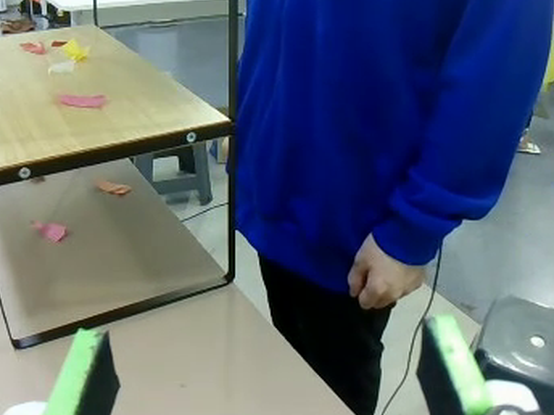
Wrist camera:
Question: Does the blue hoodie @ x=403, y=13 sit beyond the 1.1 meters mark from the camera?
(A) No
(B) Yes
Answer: A

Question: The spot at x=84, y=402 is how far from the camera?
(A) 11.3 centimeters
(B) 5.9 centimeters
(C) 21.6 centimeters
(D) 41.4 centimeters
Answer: A

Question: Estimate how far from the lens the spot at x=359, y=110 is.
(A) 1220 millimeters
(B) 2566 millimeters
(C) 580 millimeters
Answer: C

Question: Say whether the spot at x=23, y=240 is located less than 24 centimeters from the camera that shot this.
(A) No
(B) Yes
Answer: A

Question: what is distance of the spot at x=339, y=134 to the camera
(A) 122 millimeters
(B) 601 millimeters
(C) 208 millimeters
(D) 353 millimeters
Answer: B

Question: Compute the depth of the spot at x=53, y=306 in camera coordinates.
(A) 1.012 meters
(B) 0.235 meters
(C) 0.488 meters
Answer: C

